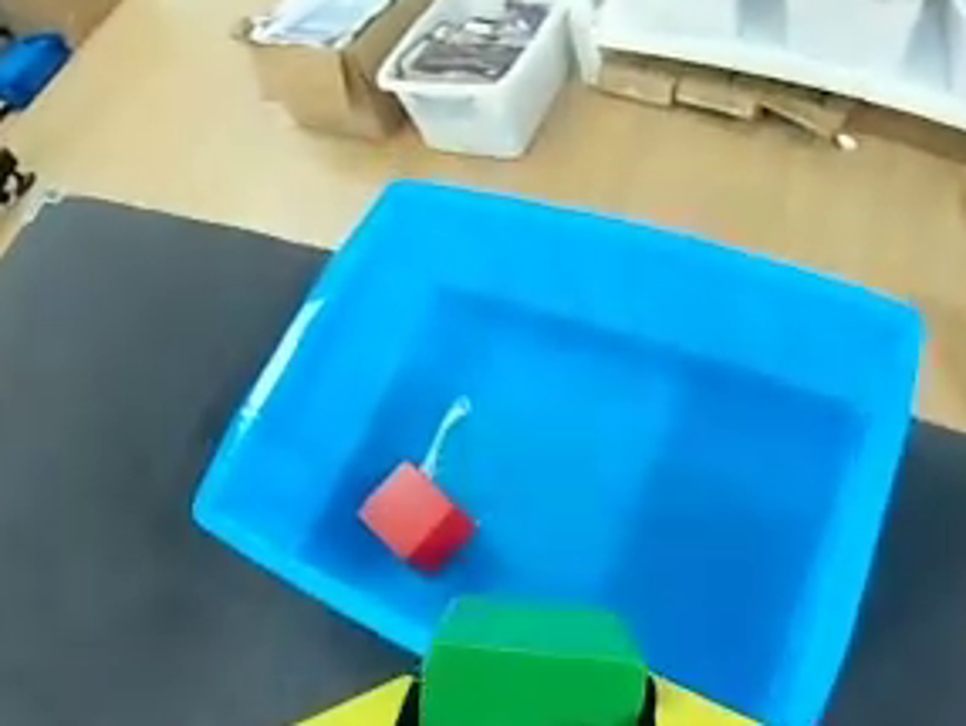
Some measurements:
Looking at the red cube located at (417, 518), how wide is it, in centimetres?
4.0 cm
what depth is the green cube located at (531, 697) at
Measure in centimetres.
10.2 cm
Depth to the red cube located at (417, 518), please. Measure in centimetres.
26.6 cm
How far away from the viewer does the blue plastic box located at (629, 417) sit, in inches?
11.8 in
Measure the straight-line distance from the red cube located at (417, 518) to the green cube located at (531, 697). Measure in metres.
0.172 m
